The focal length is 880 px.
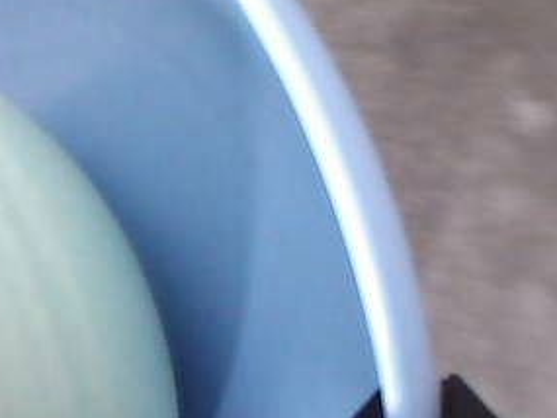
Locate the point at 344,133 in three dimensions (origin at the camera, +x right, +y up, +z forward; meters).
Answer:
(0.007, 0.008, 0.096)

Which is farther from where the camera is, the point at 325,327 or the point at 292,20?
the point at 325,327

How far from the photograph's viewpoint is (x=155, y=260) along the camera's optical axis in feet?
0.501

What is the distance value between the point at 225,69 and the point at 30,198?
35 mm

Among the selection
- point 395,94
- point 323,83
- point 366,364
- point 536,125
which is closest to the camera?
point 323,83

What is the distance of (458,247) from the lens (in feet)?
0.658

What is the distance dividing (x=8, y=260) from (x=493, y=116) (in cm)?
12.2

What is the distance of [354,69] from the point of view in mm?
223

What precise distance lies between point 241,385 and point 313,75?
61 mm

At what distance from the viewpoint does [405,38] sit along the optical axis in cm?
21.3

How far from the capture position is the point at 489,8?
0.648ft

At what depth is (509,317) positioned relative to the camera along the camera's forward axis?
19.2cm

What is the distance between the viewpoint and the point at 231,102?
0.133 meters

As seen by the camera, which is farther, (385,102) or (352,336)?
(385,102)

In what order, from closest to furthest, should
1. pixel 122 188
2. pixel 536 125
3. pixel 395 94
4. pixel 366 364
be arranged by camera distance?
1. pixel 366 364
2. pixel 122 188
3. pixel 536 125
4. pixel 395 94

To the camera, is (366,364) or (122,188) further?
(122,188)

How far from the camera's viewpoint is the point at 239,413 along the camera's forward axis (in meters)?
0.142

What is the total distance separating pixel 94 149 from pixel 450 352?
9.4 cm

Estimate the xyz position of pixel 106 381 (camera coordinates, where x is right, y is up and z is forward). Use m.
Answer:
(-0.020, -0.021, 0.111)

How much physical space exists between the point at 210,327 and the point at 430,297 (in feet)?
0.250

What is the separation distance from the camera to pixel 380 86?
0.713 feet

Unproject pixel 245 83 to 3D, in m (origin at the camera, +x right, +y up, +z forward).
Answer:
(-0.005, 0.018, 0.130)
